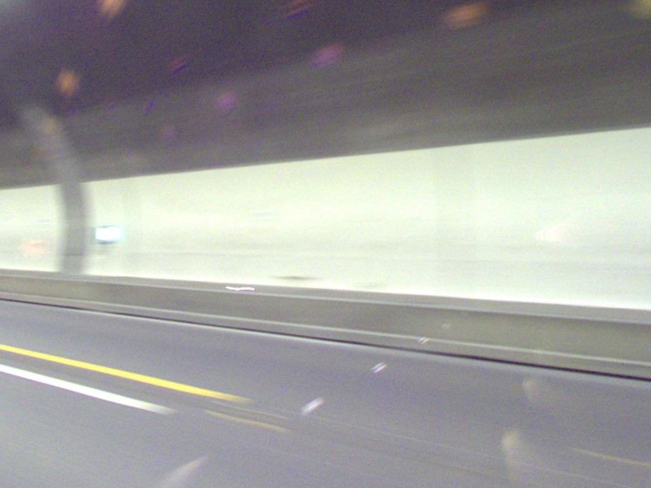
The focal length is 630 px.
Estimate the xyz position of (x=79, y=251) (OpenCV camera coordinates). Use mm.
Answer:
(-8102, 252, 19774)

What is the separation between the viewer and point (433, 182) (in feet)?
43.3

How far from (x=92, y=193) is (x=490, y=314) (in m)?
12.4

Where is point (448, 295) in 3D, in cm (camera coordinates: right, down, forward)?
(239, 98, 1306)

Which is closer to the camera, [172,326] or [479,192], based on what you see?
[172,326]

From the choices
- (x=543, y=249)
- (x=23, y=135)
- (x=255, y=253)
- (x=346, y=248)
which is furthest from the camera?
(x=23, y=135)

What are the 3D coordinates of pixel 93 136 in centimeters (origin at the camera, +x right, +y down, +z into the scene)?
(-671, -304, 1736)

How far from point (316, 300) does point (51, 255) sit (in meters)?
11.0

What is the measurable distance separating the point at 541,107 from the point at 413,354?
5994 millimetres

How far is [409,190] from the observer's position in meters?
13.5

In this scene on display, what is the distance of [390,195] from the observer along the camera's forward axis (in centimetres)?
1373

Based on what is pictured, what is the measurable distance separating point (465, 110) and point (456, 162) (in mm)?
1054

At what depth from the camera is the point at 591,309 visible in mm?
11690

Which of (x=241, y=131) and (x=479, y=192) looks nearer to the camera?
(x=479, y=192)

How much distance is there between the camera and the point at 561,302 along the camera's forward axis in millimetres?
11975

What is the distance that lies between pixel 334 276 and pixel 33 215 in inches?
489

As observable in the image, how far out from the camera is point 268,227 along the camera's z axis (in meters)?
15.6

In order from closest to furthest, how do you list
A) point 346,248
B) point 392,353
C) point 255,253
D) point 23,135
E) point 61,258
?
point 392,353, point 346,248, point 255,253, point 23,135, point 61,258

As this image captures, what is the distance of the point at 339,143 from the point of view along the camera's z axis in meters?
13.8

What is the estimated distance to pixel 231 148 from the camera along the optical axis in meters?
15.3

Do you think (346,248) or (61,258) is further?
(61,258)

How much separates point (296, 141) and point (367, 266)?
3.19m

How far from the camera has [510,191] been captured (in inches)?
490
